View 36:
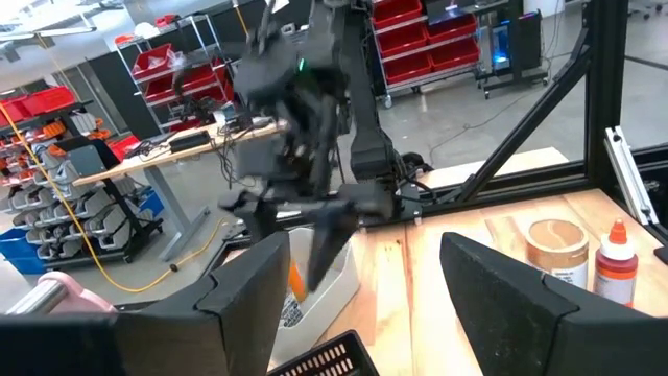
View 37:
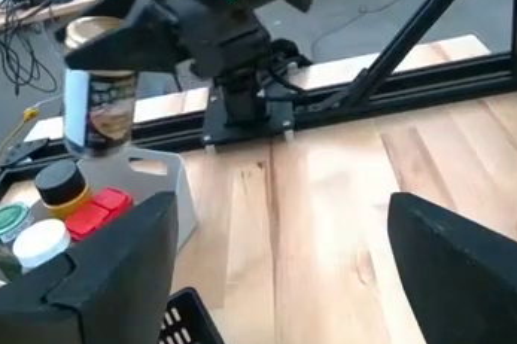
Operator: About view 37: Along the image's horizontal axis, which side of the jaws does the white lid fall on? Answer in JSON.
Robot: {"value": "left"}
